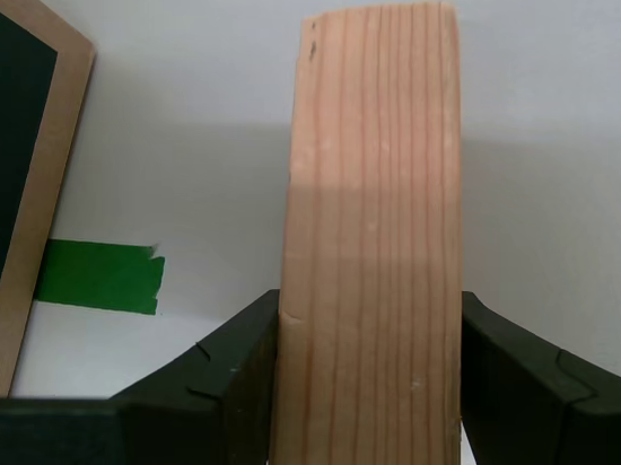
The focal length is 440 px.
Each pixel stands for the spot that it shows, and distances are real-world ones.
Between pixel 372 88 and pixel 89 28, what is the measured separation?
16.3 centimetres

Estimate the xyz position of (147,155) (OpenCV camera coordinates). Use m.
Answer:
(-0.064, -0.030, 0.176)

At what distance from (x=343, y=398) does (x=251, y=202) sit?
3.65 inches

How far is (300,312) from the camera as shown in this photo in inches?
3.44

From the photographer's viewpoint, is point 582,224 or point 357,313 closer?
point 357,313

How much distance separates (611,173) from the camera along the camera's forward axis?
0.133m

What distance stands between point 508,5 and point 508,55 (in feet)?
0.065

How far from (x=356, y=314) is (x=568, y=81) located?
115 millimetres

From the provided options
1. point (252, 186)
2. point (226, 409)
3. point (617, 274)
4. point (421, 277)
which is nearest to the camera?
point (226, 409)

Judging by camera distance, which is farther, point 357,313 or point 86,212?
point 86,212

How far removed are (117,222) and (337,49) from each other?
117 mm

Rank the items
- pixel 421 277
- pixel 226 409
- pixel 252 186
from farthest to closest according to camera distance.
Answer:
1. pixel 252 186
2. pixel 421 277
3. pixel 226 409

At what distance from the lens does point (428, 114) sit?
3.51 inches

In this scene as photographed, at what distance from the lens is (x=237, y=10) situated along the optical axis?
180 millimetres

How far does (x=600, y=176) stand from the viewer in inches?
5.28

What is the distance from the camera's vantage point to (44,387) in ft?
0.550

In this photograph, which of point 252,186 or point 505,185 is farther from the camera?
point 252,186

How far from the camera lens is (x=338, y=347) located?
0.279 feet

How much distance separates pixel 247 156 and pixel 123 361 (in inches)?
3.43

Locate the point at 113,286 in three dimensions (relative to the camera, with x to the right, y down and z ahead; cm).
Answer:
(-7.4, 2.0, 16.8)

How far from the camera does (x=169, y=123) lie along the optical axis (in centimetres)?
17.6

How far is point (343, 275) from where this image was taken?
0.087 m

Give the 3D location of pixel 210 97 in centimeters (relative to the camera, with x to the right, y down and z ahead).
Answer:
(-3.9, -5.3, 17.4)
